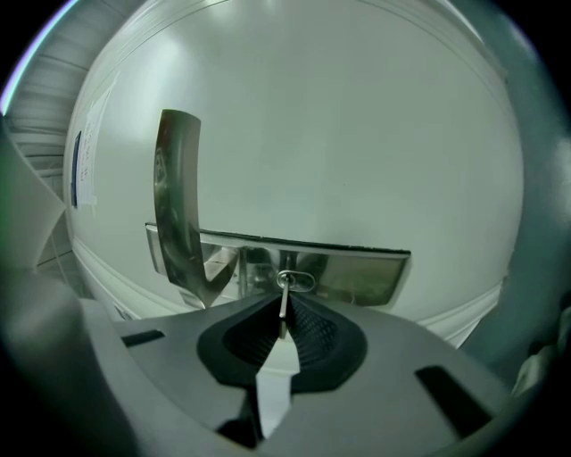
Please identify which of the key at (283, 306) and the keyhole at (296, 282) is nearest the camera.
The key is the nearer one.
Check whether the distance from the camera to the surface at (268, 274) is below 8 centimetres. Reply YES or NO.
NO
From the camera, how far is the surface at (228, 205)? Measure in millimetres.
118 millimetres or so.
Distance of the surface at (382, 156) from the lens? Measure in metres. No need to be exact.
It's roughly 0.10 metres from the lens.
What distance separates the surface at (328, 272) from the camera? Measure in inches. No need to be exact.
The depth is 5 inches.
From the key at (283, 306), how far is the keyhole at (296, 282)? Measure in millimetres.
~37 millimetres
